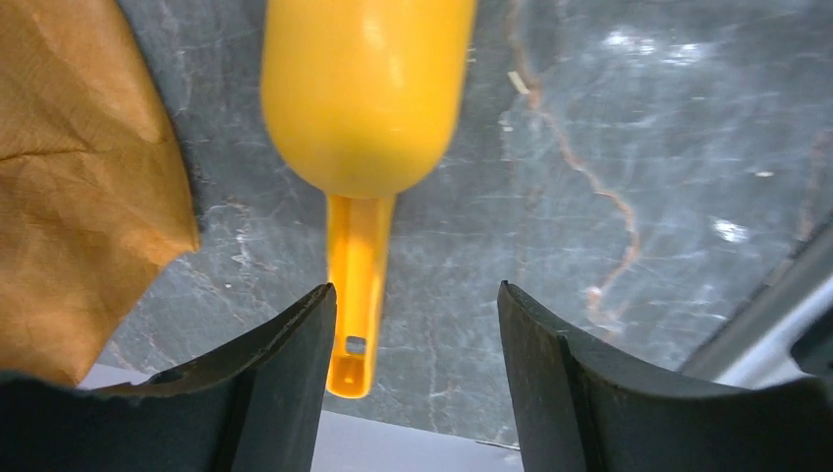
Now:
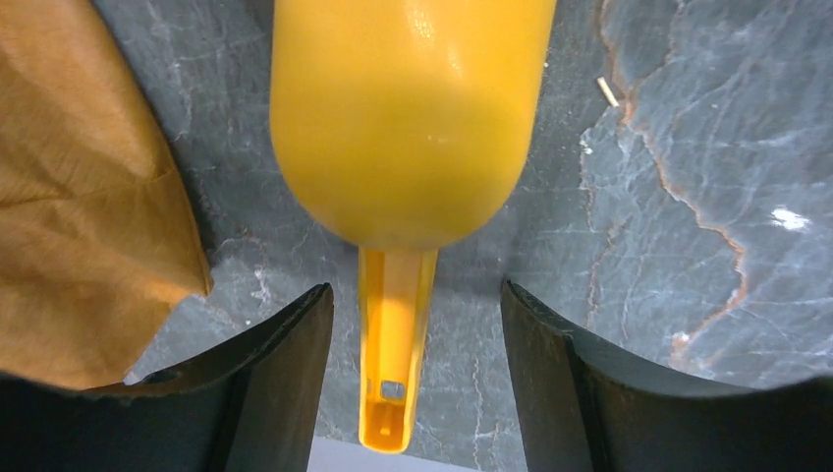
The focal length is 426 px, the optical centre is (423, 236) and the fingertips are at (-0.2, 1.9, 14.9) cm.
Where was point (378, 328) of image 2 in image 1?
[344, 282]
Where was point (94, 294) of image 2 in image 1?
[99, 244]
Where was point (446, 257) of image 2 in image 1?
[400, 220]
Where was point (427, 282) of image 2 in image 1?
[383, 235]
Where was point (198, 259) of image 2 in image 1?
[190, 219]
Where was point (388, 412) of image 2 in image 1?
[352, 365]
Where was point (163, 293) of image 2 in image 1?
[154, 253]
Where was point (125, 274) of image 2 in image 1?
[124, 231]
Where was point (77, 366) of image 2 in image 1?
[82, 305]
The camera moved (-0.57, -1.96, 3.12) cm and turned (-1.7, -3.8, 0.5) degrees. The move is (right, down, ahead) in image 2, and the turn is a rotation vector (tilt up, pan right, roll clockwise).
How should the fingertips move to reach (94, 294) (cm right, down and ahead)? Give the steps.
Match in image 1: (99, 244)
Lens distortion: small
Without the rotation = (99, 244) rotated by (1.7, 3.8, -0.5) degrees = (142, 234)
Parallax in y = 234 − 294 = -60 px
Pixels from centre = 234 − 236 = -2 px
Depth = (focal length × move down − pixels from centre × move ahead) ÷ parallax = (426 × (-1.96) − (-2) × 3.12) ÷ (-60) = (-834.96 − (-6.24)) ÷ (-60) = -828.72 ÷ (-60) = 13.8 cm
Right of the camera = (x − centre x) × depth ÷ focal length = (94 − 423) × 13.8 ÷ 426 = -10.7 cm
Down from the camera = (y − centre y) × depth ÷ focal length = (294 − 236) × 13.8 ÷ 426 = 1.9 cm
From the fingertips = (right, down, depth) − fingertips = (-10.7, 1.9, 13.8) − (-0.2, 1.9, 14.9) = (-10.5, 0.0, -1.1) cm
If I closed now, would that point be between the fingertips? no
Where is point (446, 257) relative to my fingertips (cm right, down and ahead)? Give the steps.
Match in image 1: (400, 220)
Lens distortion: small
Without the rotation = (400, 220) rotated by (1.7, 3.8, -0.5) degrees = (428, 207)
Parallax in y = 207 − 257 = -50 px
Pixels from centre = 207 − 236 = -29 px
Depth = (focal length × move down − pixels from centre × move ahead) ÷ parallax = (426 × (-1.96) − (-29) × 3.12) ÷ (-50) = (-834.96 − (-90.48)) ÷ (-50) = -744.48 ÷ (-50) = 14.9 cm
Right of the camera = (x − centre x) × depth ÷ focal length = (446 − 423) × 14.9 ÷ 426 = 0.8 cm
Down from the camera = (y − centre y) × depth ÷ focal length = (257 − 236) × 14.9 ÷ 426 = 0.7 cm
From the fingertips = (right, down, depth) − fingertips = (0.8, 0.7, 14.9) − (-0.2, 1.9, 14.9) = (1.0, -1.2, 0.0) cm
If I closed now, would that point be between the fingertips? maybe
